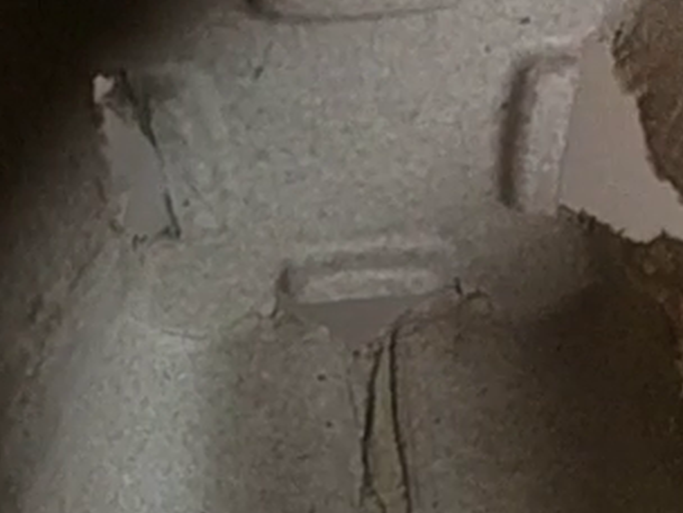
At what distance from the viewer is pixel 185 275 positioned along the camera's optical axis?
9.8 cm

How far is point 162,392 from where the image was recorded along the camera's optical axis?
0.315ft

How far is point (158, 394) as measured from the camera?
0.096 metres

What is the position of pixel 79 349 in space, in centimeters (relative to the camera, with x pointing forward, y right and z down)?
(9.0, -3.3, 1.1)

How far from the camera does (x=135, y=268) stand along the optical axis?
9.5 centimetres

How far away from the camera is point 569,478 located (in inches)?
3.74

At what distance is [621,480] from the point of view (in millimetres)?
92

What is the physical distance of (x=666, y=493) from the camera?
0.088 metres

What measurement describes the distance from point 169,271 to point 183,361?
1.2 centimetres

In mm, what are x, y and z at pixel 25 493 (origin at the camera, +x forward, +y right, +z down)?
(84, -39, 28)

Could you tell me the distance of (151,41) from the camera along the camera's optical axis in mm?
84
